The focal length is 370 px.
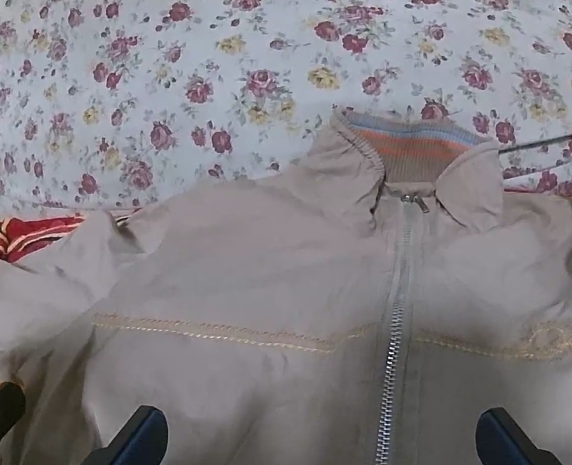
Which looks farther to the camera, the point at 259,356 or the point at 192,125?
the point at 192,125

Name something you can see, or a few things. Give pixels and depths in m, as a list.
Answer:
- beige zip-up jacket [287,371]: 0.176 m

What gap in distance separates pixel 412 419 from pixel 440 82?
0.281 meters

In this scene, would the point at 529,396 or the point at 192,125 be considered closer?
the point at 529,396

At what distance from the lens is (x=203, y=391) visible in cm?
16.9

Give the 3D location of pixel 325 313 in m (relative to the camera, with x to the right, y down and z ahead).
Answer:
(0.022, 0.046, 0.206)

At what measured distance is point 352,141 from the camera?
11.60 inches

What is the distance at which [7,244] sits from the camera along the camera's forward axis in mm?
405

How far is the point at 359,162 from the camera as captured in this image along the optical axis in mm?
295

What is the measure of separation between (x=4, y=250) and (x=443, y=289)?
0.510 meters

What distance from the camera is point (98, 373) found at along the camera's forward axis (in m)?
0.177

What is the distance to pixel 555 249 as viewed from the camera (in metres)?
0.220

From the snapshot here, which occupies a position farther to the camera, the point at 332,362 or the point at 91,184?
the point at 91,184

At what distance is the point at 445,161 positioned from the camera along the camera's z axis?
0.288 meters

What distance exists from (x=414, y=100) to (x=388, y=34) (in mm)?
73

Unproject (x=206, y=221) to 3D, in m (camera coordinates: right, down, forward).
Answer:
(-0.066, -0.010, 0.307)

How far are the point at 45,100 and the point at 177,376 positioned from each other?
421 millimetres

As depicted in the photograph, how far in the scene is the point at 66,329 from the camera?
0.214 metres
